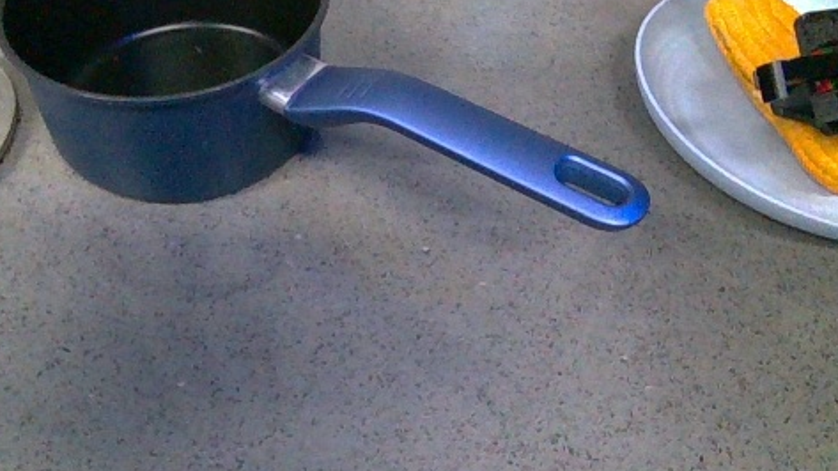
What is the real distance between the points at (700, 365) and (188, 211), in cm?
27.1
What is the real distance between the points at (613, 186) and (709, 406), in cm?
12.8
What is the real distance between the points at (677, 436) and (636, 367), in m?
0.035
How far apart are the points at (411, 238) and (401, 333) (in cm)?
5.8
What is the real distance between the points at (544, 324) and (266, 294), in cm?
13.9
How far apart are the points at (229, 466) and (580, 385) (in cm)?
16.4
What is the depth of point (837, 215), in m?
0.367
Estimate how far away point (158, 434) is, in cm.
30.4
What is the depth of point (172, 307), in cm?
34.4
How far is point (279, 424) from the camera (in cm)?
30.5
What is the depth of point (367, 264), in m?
0.363
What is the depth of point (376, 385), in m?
0.318
